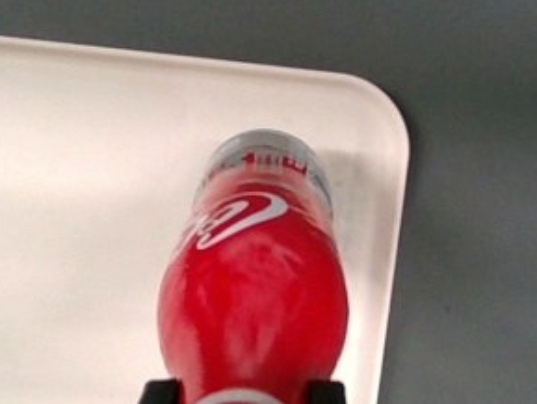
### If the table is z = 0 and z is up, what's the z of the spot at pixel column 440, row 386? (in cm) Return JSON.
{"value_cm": 0.0}

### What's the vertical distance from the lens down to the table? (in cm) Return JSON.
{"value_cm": 33.7}

